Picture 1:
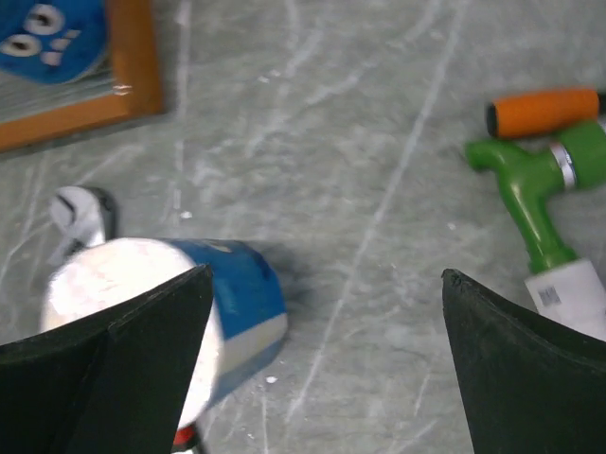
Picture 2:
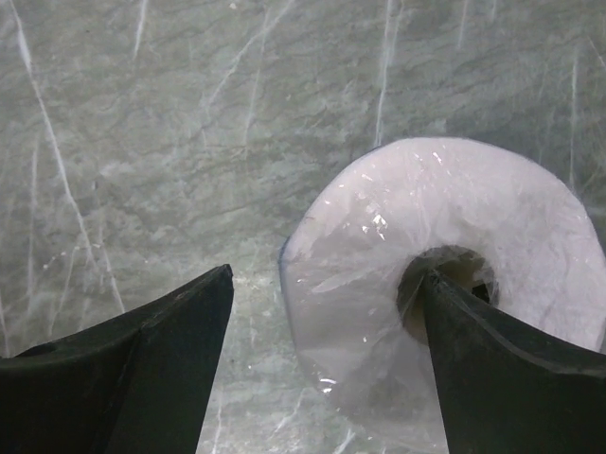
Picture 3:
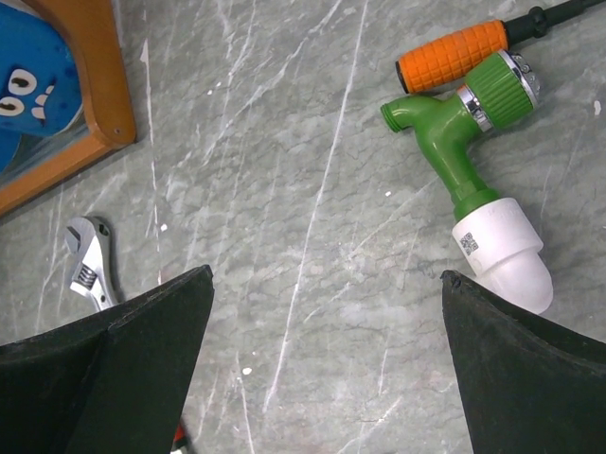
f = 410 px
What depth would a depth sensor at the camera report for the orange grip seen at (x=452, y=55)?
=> 0.231 meters.
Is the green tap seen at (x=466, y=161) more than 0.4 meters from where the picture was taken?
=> No.
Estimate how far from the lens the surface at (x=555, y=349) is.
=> 0.071 meters.
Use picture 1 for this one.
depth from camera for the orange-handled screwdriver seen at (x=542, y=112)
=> 0.239 meters.
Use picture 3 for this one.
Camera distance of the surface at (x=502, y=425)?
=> 0.088 meters.
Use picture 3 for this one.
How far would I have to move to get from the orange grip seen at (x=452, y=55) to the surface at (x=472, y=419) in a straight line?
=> 0.200 meters.
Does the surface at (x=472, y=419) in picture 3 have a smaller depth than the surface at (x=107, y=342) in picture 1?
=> No.
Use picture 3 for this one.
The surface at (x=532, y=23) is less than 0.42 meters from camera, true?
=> Yes.
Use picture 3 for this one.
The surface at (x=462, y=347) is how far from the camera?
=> 0.118 meters.
